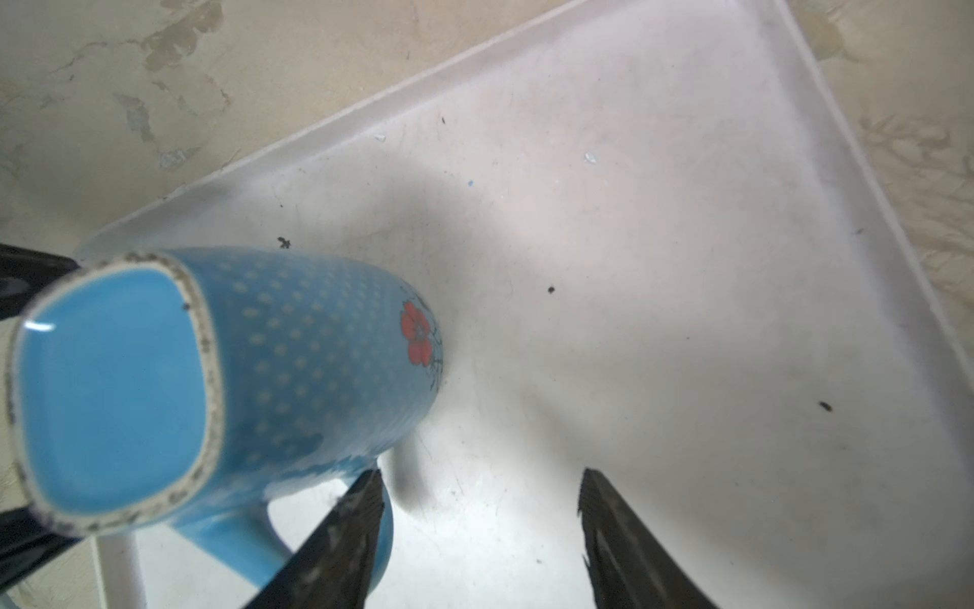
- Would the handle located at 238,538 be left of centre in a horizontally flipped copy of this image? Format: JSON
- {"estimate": "no"}
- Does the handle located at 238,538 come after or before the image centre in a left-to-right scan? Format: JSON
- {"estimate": "before"}
